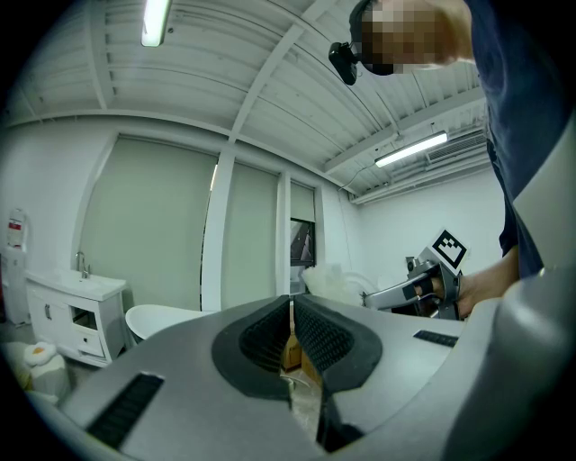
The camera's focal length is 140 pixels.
* **farther from camera (pixel x=317, y=221 vs pixel x=254, y=284):** pixel x=317, y=221
* **pixel x=193, y=257 observed depth:** 1.30 m
* **pixel x=289, y=228 distance to camera:** 1.90 m
* **depth at pixel x=326, y=159:** 2.18 m
* **spatial distance pixel x=210, y=234 to pixel x=175, y=216:** 0.45 m
